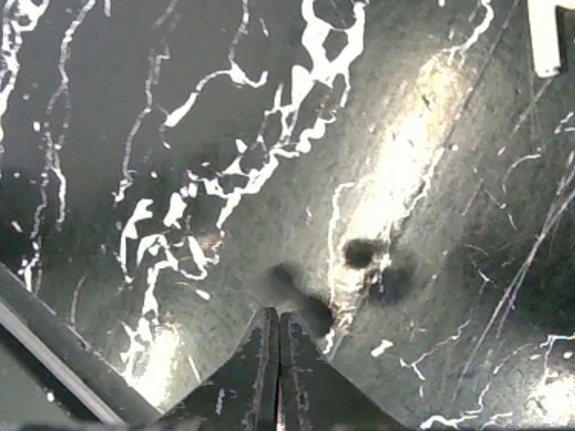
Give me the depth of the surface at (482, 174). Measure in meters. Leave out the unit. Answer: 0.177
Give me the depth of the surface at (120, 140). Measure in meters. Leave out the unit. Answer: 0.256
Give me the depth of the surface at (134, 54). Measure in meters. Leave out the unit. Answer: 0.246
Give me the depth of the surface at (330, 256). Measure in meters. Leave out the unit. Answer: 0.207
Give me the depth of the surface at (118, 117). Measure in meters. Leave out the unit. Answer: 0.255
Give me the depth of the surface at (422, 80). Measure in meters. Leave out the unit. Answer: 0.183
